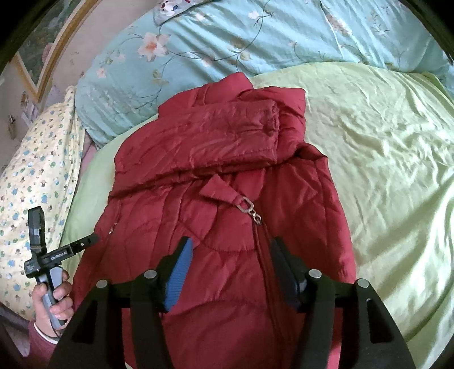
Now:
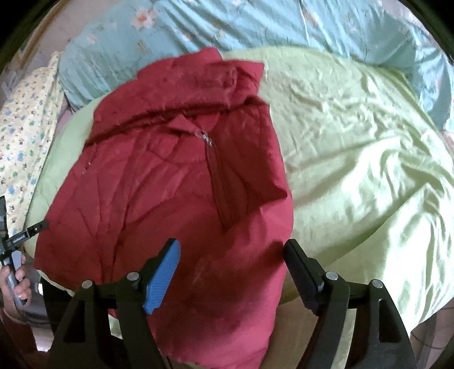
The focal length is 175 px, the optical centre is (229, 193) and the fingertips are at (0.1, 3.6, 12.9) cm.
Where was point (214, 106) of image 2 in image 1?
[258, 162]
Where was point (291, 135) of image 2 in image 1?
[356, 200]
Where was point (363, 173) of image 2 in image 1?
[431, 248]
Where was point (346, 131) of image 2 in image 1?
[412, 183]
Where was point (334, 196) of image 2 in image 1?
[402, 292]
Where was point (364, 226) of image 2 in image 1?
[422, 315]
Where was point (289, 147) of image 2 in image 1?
[355, 220]
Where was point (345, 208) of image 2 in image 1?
[408, 300]
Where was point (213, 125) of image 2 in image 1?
[259, 190]
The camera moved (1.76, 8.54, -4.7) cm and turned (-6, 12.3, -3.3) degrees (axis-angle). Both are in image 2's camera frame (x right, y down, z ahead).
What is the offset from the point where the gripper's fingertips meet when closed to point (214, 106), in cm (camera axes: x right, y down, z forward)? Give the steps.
Same point in image 1: (258, 162)
Lens distortion: too large to triangulate
Estimated depth: about 27.4 cm
Right of the camera: about -2.6 cm
Down from the camera: about -15.0 cm
Offset = (right, down, depth) - fingertips = (-2.6, -15.0, 27.4) - (0.1, 3.6, 12.9) = (-2.7, -18.6, 14.5) cm
Between the fingers? no
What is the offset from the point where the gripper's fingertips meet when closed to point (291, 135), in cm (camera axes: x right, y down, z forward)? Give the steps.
Same point in image 1: (356, 200)
Lens distortion: too large to triangulate
Estimated depth: about 24.4 cm
Right of the camera: about 9.4 cm
Down from the camera: about -8.8 cm
Offset = (right, down, depth) - fingertips = (9.4, -8.8, 24.4) - (0.1, 3.6, 12.9) = (9.3, -12.4, 11.5) cm
Between the fingers? no
